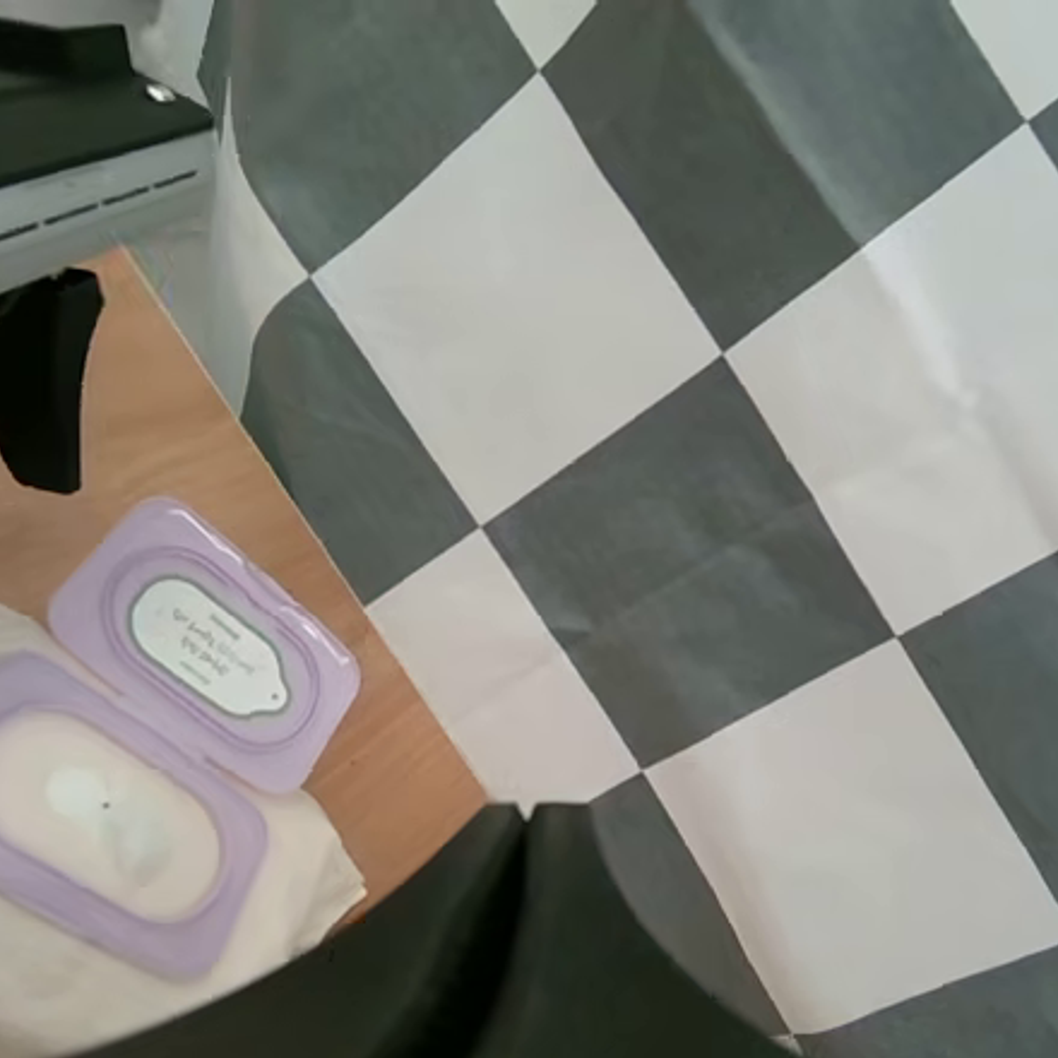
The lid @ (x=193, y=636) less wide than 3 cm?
Nope

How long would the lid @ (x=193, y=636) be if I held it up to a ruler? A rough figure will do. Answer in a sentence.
The span of the lid @ (x=193, y=636) along its longest direction is 11 cm.

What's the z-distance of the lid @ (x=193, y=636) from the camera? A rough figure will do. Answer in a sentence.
Seen from the camera, the lid @ (x=193, y=636) lies at a depth of 34 cm.

